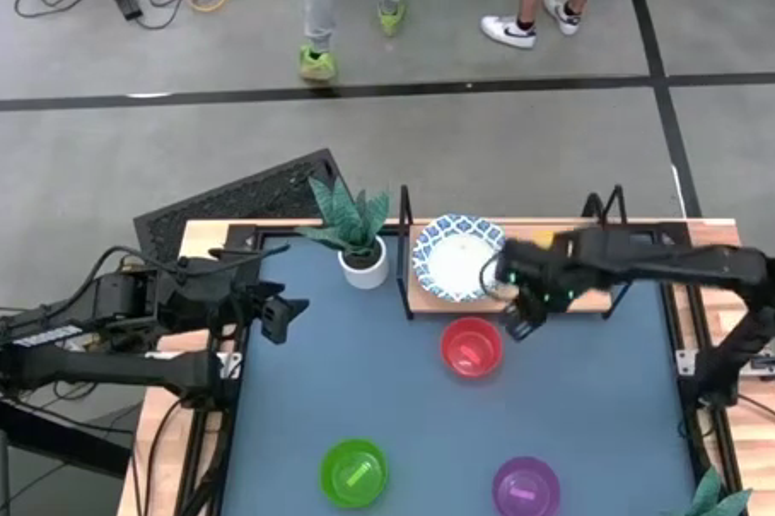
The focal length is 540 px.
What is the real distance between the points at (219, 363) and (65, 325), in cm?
29.1
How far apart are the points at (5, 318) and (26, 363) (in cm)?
9.4
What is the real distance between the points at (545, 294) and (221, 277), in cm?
44.2
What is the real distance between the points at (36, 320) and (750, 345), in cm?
96.2
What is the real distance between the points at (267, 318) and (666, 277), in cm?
52.7
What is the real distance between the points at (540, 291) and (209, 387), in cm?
56.8
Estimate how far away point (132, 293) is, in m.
0.667
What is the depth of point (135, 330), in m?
0.670
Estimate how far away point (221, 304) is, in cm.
73.8
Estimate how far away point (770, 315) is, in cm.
66.1
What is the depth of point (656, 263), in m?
0.662
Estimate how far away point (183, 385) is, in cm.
88.3
